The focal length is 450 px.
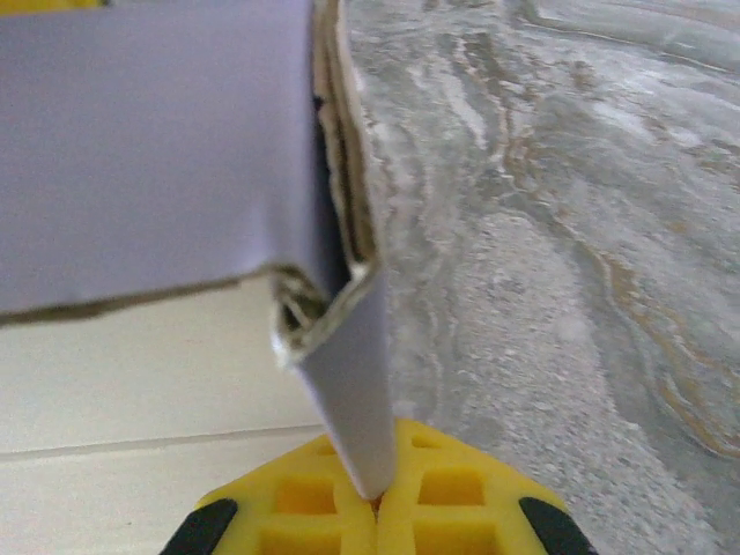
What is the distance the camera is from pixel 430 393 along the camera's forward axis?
16.5cm

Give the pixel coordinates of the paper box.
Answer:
(150, 150)

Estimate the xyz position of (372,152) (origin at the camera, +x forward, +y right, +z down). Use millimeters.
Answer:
(241, 1, -67)

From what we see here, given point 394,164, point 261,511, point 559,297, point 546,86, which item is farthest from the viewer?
point 546,86

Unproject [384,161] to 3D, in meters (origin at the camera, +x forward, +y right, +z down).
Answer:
(0.236, 0.007, -0.061)

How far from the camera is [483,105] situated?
0.26 metres

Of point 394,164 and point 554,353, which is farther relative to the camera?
point 394,164

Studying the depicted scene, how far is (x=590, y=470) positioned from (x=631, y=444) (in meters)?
0.02

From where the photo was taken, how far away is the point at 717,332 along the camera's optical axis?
170 mm

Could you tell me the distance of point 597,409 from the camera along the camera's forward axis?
6.20 inches

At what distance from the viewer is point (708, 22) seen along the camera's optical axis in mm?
287

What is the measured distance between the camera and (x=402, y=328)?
0.18 m

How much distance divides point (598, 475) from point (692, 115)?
0.20 m

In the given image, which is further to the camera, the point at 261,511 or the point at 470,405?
the point at 470,405

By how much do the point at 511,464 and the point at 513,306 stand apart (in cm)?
6.1

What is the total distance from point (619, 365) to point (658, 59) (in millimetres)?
210

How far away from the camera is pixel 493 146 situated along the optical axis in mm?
237

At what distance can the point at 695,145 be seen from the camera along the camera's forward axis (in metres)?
0.23
